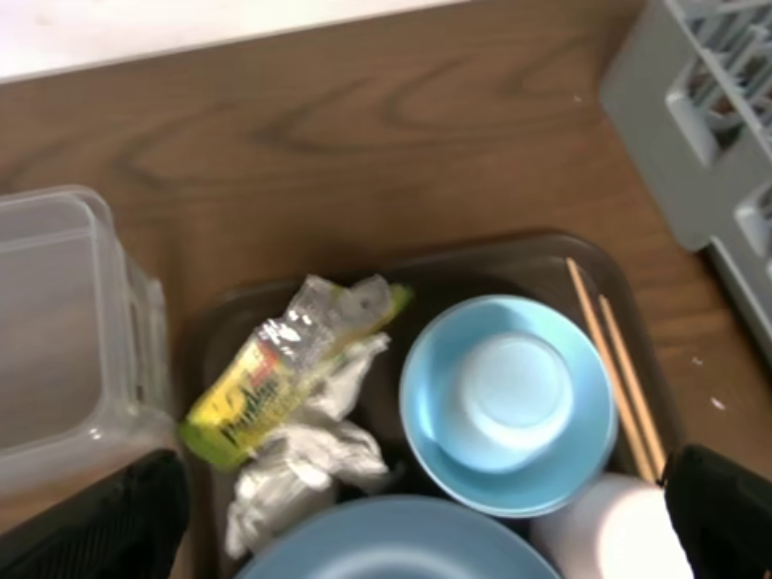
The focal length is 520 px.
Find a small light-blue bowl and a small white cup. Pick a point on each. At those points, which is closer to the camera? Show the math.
Small light-blue bowl: pixel (525, 492), depth ~ 27.3 cm
Small white cup: pixel (507, 407), depth ~ 24.6 cm
Compare the depths: 24.6 < 27.3
Answer: small white cup
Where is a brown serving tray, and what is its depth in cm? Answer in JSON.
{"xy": [518, 266], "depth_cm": 37.0}
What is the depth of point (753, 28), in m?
0.364
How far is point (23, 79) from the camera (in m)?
0.407
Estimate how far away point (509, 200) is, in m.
0.393
